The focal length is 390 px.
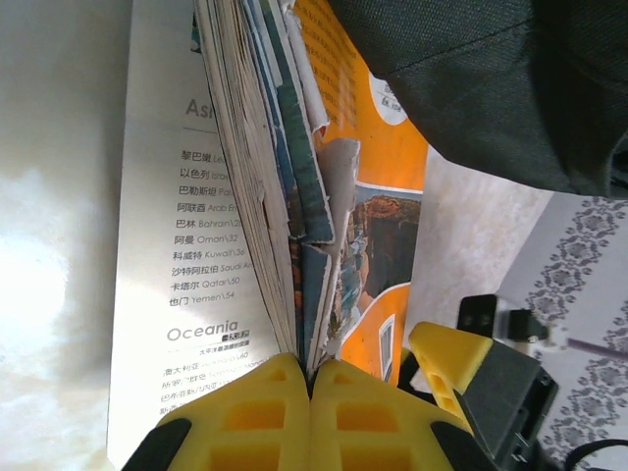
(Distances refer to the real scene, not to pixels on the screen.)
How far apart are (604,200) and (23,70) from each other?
34.84 inches

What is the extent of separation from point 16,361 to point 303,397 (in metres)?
0.119

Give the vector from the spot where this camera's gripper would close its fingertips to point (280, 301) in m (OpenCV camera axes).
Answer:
(-0.008, -0.019, 0.001)

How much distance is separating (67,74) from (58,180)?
32 mm

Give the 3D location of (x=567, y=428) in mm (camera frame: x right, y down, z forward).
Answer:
(444, 324, 652)

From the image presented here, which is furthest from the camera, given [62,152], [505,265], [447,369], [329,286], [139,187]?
[505,265]

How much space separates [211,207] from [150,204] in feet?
0.082

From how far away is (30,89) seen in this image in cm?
10.4

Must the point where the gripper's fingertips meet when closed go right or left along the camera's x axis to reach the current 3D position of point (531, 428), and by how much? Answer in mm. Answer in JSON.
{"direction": "right", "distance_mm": 122}

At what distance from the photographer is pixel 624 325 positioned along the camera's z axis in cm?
65.2

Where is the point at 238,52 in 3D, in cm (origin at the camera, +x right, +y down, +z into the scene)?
(-1.6, -4.2, 8.8)

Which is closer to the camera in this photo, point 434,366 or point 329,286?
point 329,286

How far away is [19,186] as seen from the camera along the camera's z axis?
11.2 cm

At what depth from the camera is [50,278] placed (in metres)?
0.129

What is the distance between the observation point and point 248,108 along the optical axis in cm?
9.0

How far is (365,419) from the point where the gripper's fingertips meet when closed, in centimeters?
2.4

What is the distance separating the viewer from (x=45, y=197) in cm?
11.8

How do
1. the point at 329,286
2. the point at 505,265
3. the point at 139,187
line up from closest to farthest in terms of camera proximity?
the point at 329,286 < the point at 139,187 < the point at 505,265

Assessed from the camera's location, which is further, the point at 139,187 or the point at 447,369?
the point at 447,369

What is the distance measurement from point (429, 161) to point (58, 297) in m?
0.250

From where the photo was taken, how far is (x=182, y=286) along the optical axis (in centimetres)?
16.1

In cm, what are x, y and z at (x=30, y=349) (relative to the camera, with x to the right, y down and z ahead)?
(-9.8, 3.9, 13.5)

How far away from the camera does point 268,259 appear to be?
97 millimetres

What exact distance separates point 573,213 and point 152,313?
0.824 metres

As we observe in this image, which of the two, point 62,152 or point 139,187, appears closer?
point 62,152

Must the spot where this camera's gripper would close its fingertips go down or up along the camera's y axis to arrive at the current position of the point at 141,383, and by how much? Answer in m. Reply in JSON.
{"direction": "down", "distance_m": 0.026}

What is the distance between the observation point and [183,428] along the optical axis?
0.061m
